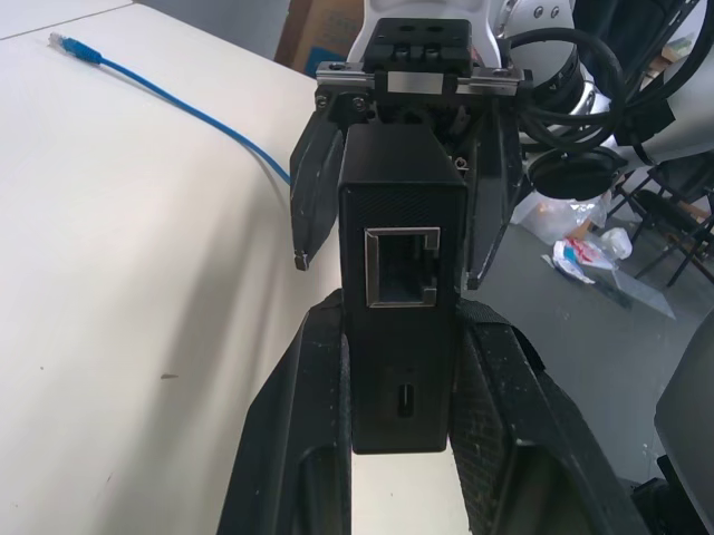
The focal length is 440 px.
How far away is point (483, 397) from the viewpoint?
0.066m

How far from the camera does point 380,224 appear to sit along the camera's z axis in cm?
7.7

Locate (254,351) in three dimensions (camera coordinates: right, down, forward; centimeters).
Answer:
(-5.1, 4.1, 22.1)

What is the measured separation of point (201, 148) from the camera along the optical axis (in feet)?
1.115

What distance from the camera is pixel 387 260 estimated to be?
81 mm

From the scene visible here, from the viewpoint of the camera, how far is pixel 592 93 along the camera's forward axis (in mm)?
275

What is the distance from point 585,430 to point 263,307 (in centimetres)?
20.3

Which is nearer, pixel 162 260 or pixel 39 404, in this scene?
pixel 39 404

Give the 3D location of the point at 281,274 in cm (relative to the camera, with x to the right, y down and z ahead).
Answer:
(-4.6, 0.3, 27.0)

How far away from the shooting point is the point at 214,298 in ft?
0.771

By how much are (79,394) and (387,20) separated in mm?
184

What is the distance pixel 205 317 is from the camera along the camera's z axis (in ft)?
0.733

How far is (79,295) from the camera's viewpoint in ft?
0.663

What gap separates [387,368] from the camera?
3.30 inches

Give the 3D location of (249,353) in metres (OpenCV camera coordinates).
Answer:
(-0.053, 0.042, 0.219)

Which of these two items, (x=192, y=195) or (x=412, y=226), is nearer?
(x=412, y=226)

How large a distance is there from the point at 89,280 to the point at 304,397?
0.191 metres

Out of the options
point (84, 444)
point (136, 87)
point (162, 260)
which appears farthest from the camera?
point (136, 87)

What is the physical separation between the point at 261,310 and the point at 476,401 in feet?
0.612

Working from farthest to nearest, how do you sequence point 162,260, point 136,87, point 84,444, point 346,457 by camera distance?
point 136,87
point 162,260
point 84,444
point 346,457

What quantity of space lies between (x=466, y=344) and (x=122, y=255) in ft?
0.690

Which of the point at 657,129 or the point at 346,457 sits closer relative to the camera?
the point at 346,457

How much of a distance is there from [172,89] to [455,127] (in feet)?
1.093
